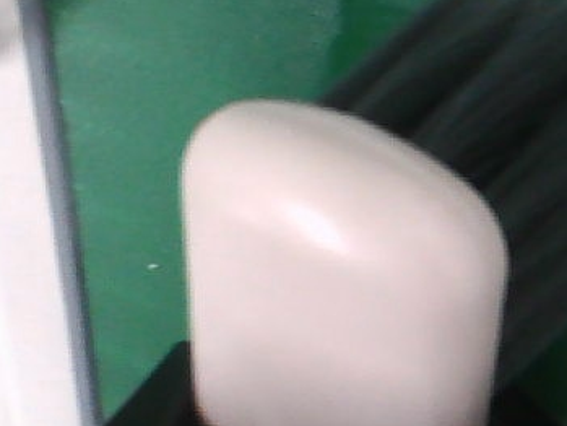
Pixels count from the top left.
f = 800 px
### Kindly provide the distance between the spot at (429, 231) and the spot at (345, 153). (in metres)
0.012 m.

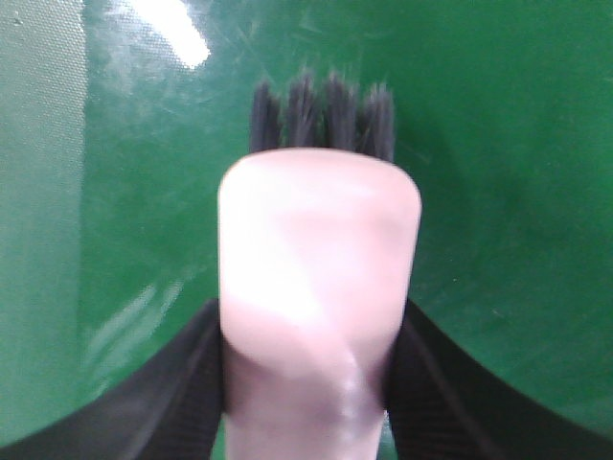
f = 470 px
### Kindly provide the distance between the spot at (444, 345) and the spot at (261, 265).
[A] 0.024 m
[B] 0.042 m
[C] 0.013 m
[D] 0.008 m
B

